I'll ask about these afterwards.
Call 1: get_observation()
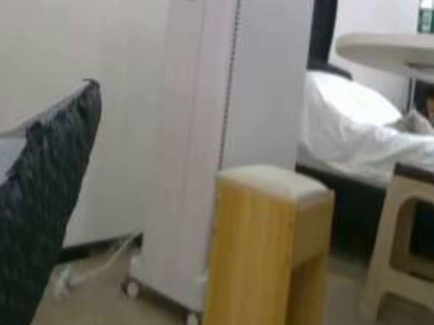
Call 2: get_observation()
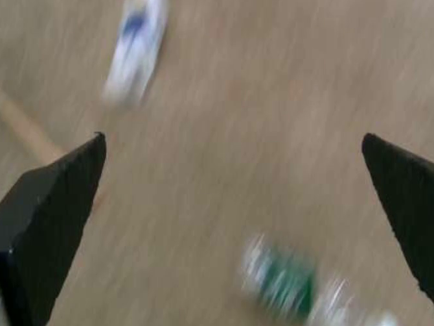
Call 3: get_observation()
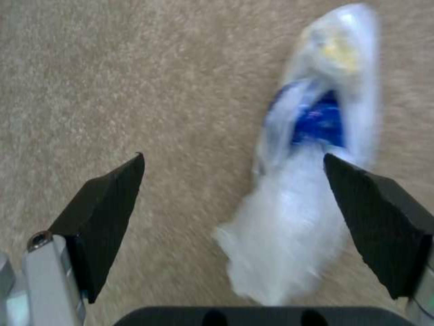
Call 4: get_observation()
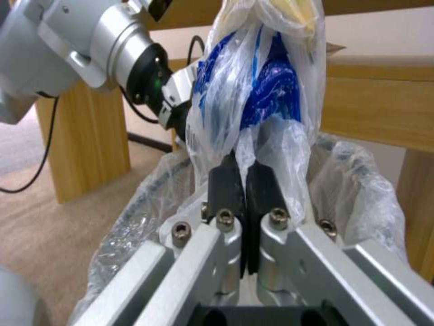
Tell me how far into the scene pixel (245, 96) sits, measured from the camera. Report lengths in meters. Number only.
0.14
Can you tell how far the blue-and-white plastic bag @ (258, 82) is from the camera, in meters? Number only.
0.14
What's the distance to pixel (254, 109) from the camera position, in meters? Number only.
0.14
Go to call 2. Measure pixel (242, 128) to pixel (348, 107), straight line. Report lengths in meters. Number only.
0.16
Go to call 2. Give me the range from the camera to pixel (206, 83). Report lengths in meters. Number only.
0.52
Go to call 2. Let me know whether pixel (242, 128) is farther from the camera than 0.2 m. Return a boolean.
true
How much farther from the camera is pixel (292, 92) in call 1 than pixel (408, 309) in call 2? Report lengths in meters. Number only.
1.40
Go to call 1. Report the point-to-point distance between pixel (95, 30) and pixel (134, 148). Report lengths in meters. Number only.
0.44
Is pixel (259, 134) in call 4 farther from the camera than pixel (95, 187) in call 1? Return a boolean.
false
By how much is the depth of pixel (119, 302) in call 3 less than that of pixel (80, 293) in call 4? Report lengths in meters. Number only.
0.48
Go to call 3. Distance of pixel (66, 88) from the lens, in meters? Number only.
0.24
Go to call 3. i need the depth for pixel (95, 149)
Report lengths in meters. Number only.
0.22
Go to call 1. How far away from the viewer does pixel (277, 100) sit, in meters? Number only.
1.71
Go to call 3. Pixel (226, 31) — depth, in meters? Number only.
0.22
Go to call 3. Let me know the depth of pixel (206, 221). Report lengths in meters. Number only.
0.19
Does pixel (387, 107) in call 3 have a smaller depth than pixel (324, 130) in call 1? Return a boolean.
true
